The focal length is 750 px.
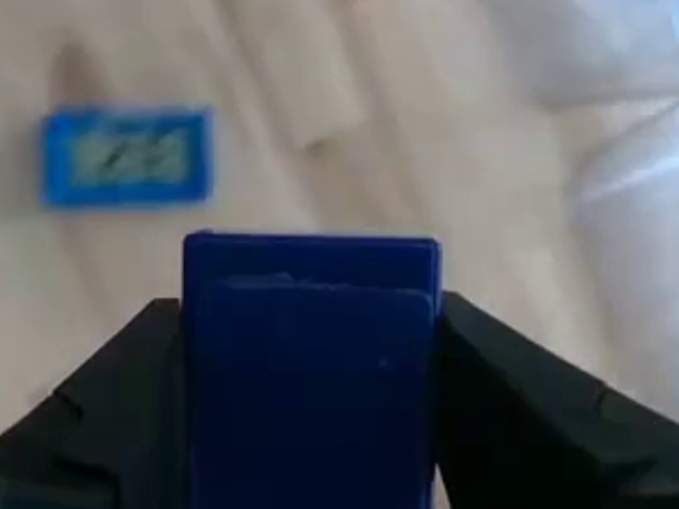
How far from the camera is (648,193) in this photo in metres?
0.394

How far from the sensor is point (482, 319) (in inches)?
3.88

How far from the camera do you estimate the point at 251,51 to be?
29.9cm

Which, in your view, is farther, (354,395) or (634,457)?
(354,395)

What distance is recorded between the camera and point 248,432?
0.301ft

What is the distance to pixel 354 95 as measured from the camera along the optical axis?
0.321 meters

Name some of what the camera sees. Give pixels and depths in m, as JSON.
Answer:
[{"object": "dark blue block", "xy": [310, 335], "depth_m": 0.091}]

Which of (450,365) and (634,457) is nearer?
(634,457)

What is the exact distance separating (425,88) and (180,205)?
0.124 m

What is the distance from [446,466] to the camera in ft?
0.314

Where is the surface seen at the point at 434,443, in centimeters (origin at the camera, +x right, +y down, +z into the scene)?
(1.1, 2.3, 9.7)

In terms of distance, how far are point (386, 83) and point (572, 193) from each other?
0.111 m

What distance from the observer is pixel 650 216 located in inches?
15.55

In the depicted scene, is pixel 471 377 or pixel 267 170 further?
pixel 267 170

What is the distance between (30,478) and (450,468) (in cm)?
5.3

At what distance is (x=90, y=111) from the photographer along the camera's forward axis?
10.39 inches

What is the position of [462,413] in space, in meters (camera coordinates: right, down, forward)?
(0.014, 0.018, 0.090)

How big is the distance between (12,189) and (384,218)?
0.156m
